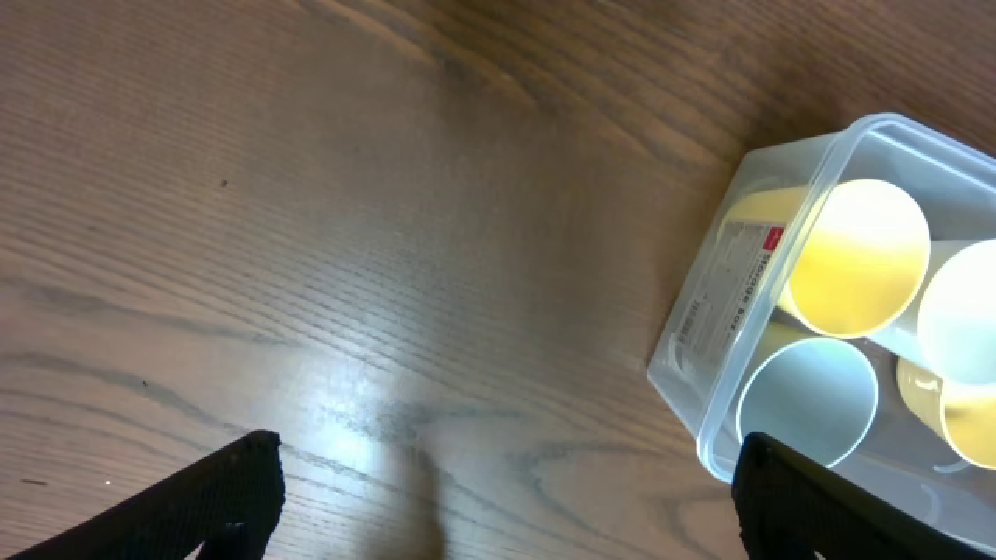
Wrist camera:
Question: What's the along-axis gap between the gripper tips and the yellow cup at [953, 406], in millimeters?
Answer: 176 mm.

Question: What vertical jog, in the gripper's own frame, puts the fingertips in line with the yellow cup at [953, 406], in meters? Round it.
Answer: Down by 0.14 m.

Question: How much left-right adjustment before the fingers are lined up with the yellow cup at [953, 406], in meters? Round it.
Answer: Right by 0.28 m.

